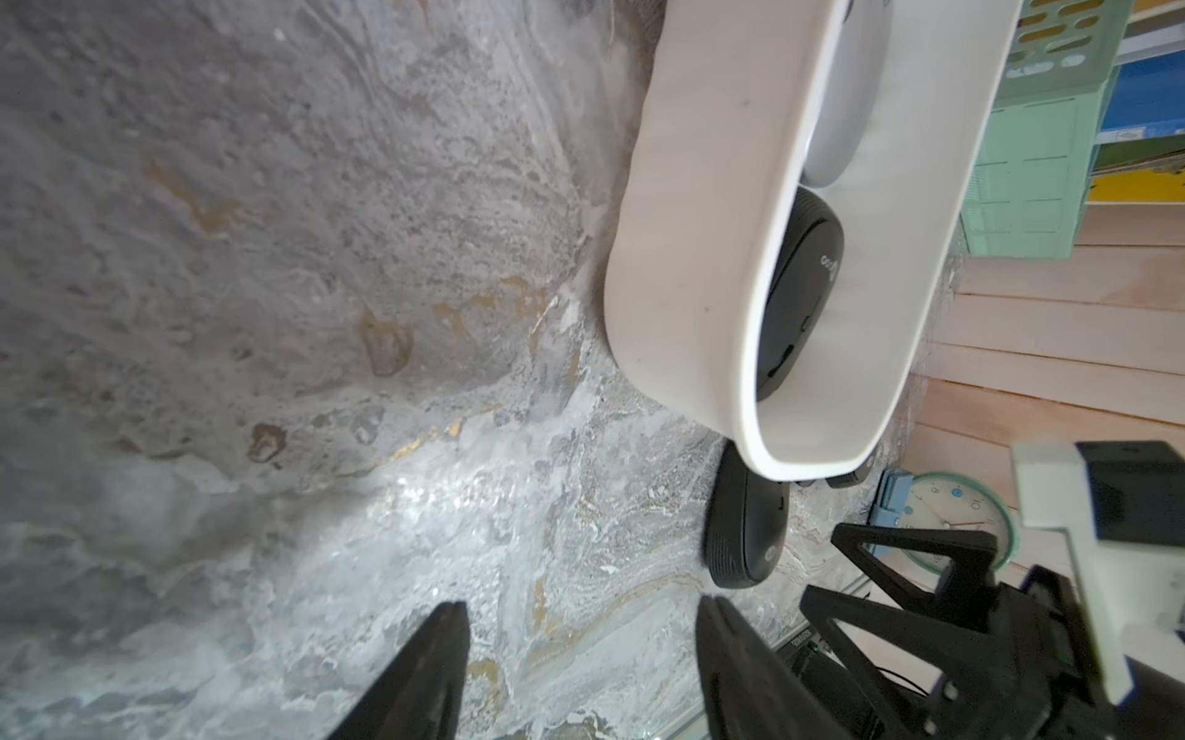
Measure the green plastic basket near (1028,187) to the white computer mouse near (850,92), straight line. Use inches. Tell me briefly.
14.2 in or so.

